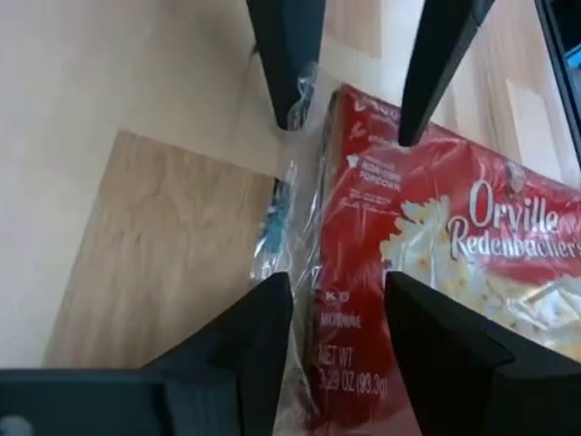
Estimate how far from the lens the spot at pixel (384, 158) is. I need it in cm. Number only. 13.3
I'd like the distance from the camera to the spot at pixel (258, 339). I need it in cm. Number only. 7.1
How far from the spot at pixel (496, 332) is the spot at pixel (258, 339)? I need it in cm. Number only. 4.3
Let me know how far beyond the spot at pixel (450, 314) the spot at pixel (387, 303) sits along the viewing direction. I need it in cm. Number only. 2.4
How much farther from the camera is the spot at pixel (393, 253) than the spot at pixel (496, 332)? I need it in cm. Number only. 5.4
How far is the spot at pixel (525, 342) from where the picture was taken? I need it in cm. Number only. 6.5
